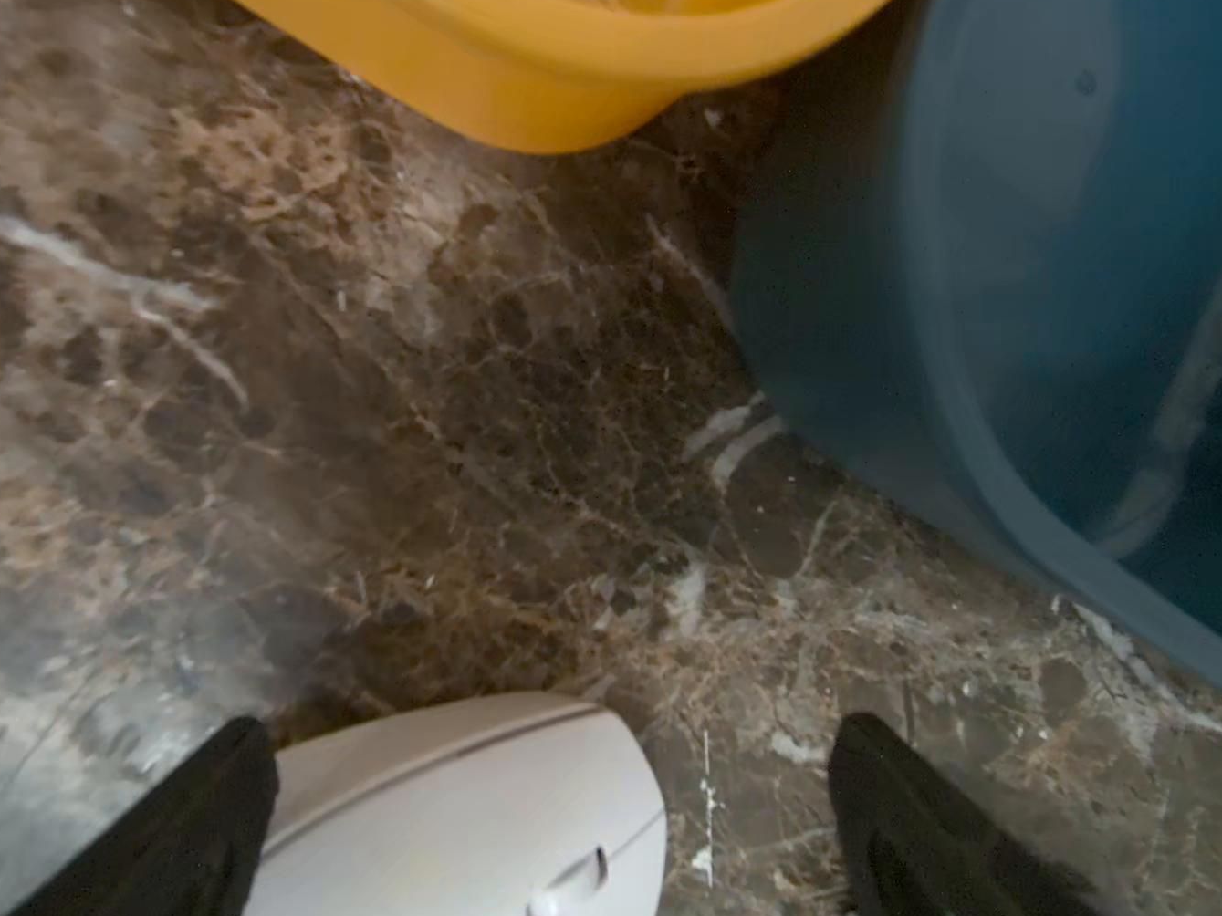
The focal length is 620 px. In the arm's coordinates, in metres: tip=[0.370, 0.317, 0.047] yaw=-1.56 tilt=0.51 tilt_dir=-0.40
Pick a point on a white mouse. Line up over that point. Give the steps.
White mouse: pixel (437, 832)
Spot straight below the gripper: (517, 656)
Error right in the picture ≈ -0.017 m
Error up in the picture ≈ -0.016 m
Picture right, in the arm's axes = (cos(yaw), sin(yaw)) = (cos(-1.56), sin(-1.56)) = (0.011, -1.000)
Picture up, in the arm's axes = (-sin(yaw), cos(yaw)) = (1.000, 0.011)
Move = error right × picture right + error up × picture up = -0.017 × (0.011, -1.000) + (-0.016) × (1.000, 0.011) = (-0.016, 0.017) m
Target = tip + move = (0.370, 0.317) + (-0.016, 0.017) = (0.354, 0.334) m
Length of the move = √((-0.016)² + 0.017²) = 0.023 m
Lined up already (within 0.02 m)? 0.023 ≥ 0.02, so no
